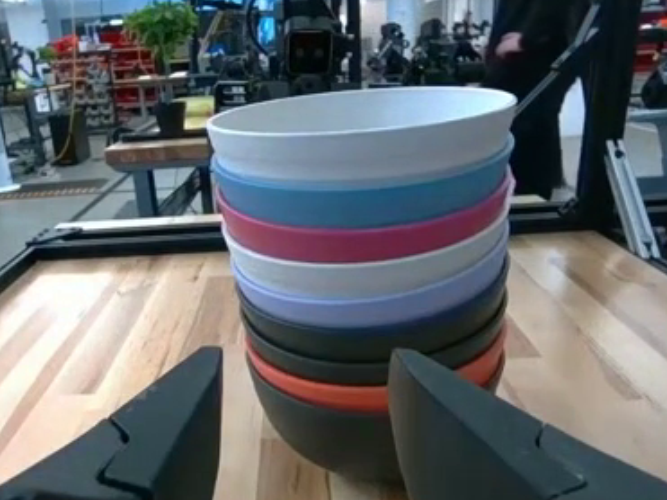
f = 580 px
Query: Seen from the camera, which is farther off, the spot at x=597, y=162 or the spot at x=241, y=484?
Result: spot at x=597, y=162
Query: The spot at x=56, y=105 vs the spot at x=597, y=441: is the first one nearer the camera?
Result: no
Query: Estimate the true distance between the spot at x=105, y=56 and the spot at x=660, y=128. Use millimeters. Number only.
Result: 4852
